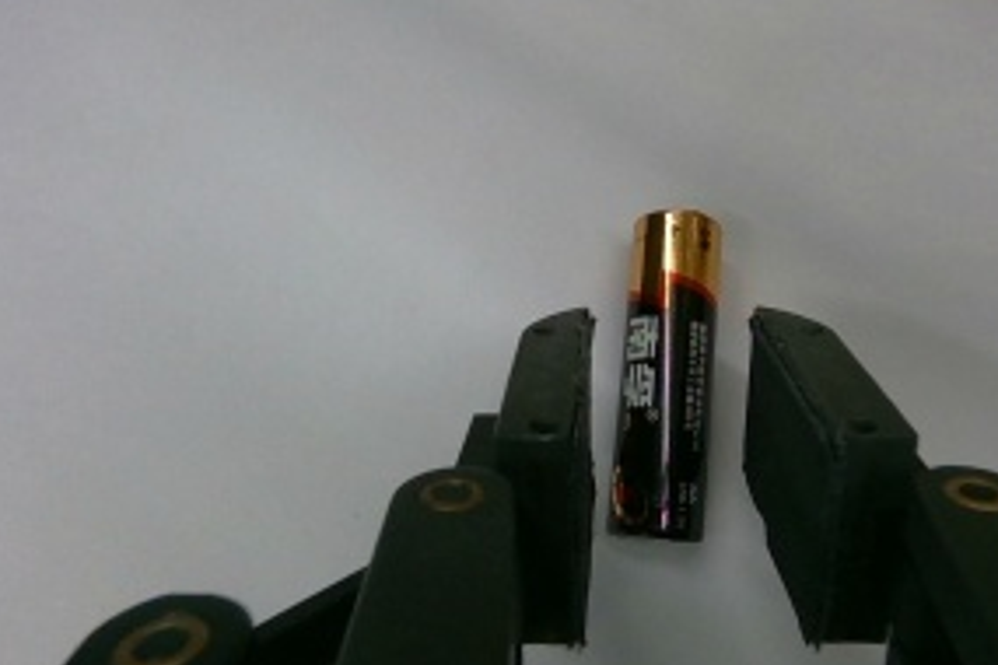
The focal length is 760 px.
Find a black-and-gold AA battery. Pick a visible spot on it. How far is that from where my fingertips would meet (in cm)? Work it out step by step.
Where the fingertips would meet: pixel (667, 383), depth: about 11.2 cm
Black-and-gold AA battery: pixel (663, 397), depth: about 11.0 cm
Forward = object depth - fingertip depth = 11.0 - 11.2 = -0.2 cm
Right of the fingertips: about -0.1 cm
Down from the fingertips: about 0.2 cm
Distance = sqrt(forward^2 + right^2 + down^2) = sqrt((-0.2)^2 + (-0.1)^2 + 0.2^2) = 0.3 cm
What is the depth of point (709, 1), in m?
0.139
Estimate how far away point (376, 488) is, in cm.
12.0
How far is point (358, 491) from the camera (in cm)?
12.0
